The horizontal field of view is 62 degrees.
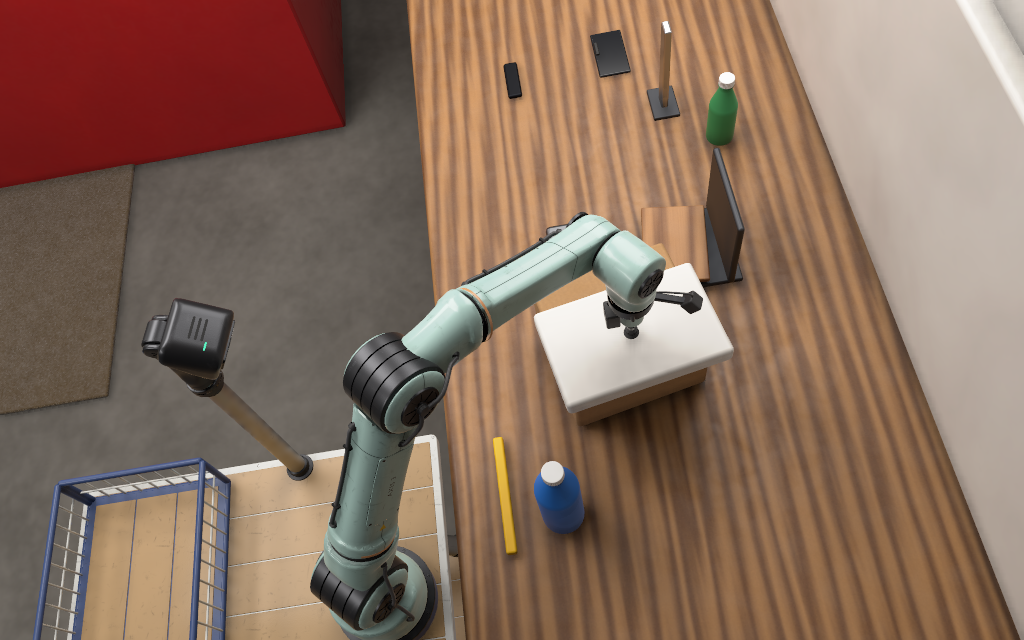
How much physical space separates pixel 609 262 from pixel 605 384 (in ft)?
0.80

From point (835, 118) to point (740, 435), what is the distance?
2.290 feet

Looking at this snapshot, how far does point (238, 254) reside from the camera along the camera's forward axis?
3.09m

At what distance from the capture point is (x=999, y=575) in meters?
1.37

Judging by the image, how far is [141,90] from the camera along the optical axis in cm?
302.2

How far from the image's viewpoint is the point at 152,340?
1112 millimetres

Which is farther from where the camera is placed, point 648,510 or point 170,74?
point 170,74

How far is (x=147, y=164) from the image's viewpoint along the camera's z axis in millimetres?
3353

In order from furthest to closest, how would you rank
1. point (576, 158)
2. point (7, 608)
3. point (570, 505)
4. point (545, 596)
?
point (7, 608)
point (576, 158)
point (545, 596)
point (570, 505)

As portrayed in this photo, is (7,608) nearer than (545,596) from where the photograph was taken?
No

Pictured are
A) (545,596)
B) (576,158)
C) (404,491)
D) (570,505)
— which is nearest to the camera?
(570,505)

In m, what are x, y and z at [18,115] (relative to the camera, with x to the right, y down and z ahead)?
(-1.768, -0.733, 3.052)

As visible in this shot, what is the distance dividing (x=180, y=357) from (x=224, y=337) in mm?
60

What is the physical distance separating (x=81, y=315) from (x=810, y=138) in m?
2.50

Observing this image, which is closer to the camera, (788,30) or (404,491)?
(404,491)

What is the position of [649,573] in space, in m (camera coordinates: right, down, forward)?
(0.237, 0.436, 1.465)

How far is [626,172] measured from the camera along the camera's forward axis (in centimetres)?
187.1

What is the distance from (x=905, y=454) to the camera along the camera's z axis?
1506mm

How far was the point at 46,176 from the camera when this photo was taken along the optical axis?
334.2 centimetres

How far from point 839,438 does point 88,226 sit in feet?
9.25

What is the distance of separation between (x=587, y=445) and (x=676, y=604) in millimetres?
319

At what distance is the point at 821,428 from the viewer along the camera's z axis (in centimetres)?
154.7

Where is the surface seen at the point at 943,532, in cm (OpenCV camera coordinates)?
(72.8, 35.8, 143.7)
